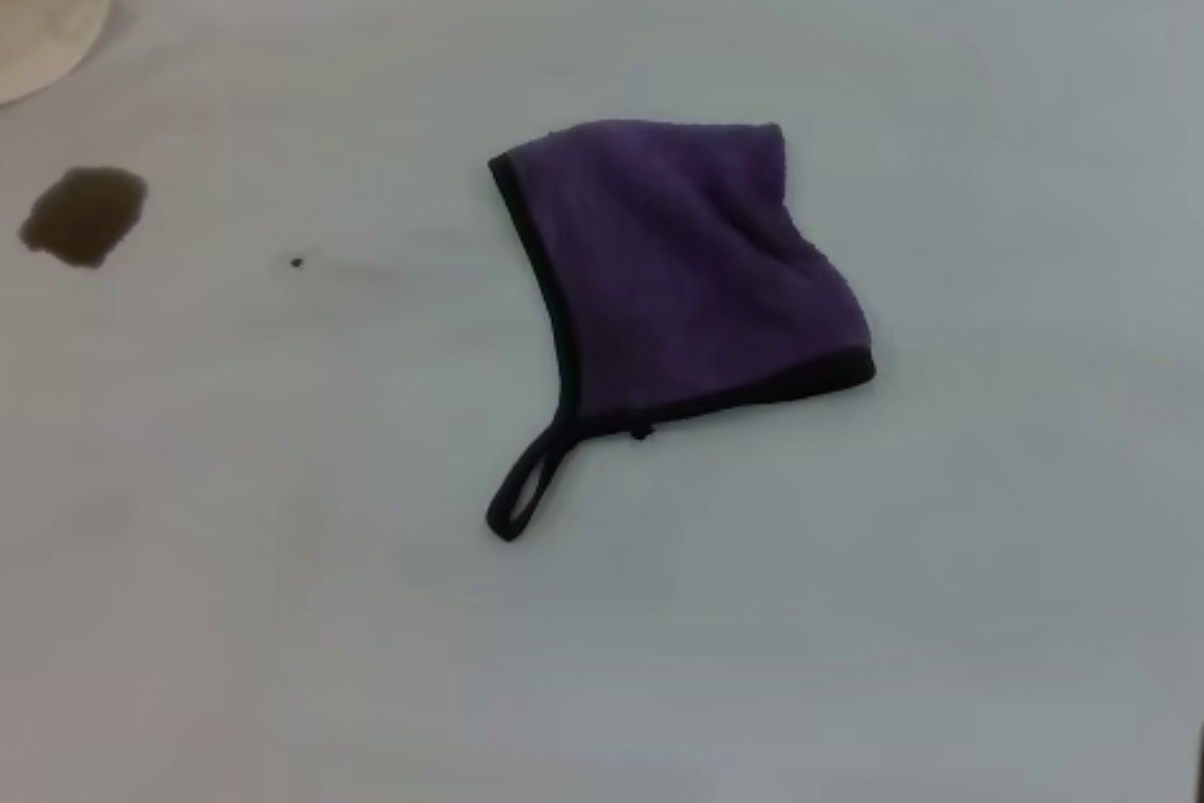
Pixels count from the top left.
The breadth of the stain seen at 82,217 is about 0.04 metres.
